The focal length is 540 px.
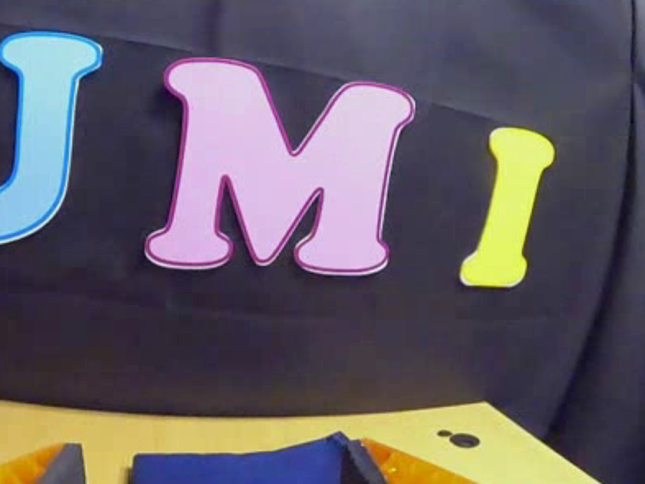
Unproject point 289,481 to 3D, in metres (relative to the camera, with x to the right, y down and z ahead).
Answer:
(-0.029, 0.368, 0.645)

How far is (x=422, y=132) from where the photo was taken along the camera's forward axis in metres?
0.77

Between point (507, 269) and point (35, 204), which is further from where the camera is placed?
point (507, 269)

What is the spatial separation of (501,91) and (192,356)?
2.268ft

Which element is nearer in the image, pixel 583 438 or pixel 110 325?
pixel 110 325

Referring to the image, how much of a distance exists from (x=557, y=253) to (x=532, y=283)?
0.262ft

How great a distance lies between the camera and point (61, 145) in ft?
1.95

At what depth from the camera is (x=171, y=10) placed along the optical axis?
61.2cm

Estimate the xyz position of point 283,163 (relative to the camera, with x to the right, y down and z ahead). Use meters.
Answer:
(-0.051, -0.120, 0.698)

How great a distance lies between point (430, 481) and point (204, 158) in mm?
597

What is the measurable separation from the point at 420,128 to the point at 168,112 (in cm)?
37.4

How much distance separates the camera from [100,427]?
2.406 feet

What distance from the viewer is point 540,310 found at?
0.95 m

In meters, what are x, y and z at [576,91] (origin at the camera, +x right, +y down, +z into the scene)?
(0.495, -0.306, 0.876)

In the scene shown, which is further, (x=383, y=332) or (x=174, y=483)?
(x=383, y=332)

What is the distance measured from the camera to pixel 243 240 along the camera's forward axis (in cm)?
71.2

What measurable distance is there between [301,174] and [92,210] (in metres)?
0.29

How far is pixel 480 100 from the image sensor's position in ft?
2.62

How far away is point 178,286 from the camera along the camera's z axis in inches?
27.74

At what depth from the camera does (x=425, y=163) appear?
0.79 metres

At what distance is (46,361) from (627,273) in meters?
1.08
